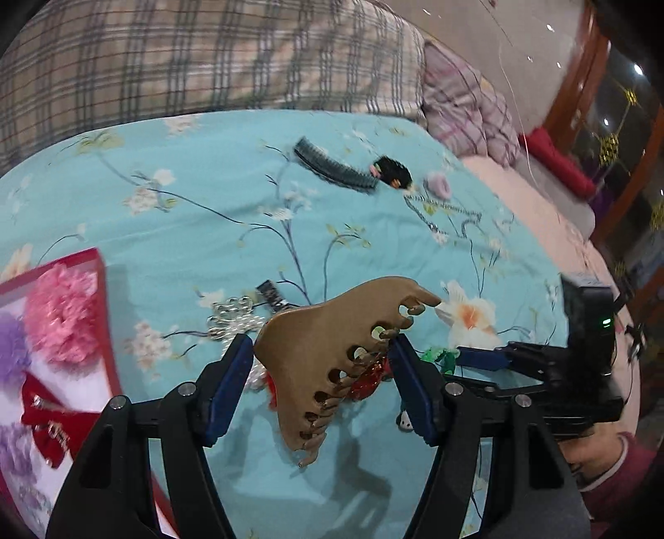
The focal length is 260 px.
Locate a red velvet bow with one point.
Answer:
[50,423]

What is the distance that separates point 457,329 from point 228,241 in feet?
0.850

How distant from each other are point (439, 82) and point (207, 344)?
830 millimetres

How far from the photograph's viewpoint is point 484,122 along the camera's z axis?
78.0cm

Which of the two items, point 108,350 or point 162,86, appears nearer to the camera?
point 108,350

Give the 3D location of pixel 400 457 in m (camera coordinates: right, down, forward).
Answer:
(0.063, 0.144, 0.152)

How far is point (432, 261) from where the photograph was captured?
0.951 feet

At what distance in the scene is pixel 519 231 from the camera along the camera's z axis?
0.414 metres

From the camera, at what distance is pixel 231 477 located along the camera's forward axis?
0.133m

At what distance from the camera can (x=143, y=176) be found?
251 mm

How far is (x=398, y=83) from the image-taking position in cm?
52.9

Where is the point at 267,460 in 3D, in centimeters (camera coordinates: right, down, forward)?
(-3.8, 13.9, 14.7)

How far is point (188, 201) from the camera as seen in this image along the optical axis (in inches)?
10.47

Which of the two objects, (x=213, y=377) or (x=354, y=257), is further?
(x=354, y=257)

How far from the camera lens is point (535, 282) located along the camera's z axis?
0.326m

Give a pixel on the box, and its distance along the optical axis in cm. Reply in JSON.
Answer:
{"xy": [106, 332], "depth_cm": 15.4}

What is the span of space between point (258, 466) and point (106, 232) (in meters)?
0.275

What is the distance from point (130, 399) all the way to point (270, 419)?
0.377 feet

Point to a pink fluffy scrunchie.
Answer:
(62,315)

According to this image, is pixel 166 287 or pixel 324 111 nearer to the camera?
pixel 166 287
